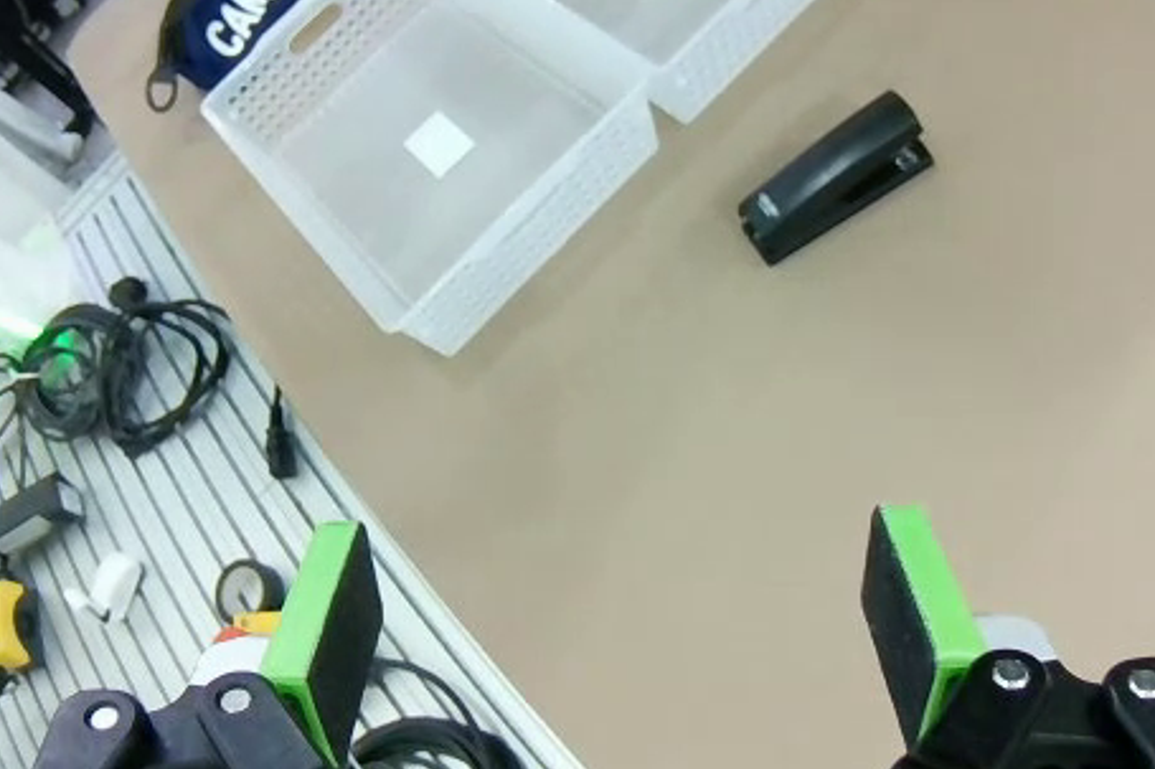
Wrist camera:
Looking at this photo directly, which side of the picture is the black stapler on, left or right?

Right.

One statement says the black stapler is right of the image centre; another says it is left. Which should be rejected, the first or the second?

The second.

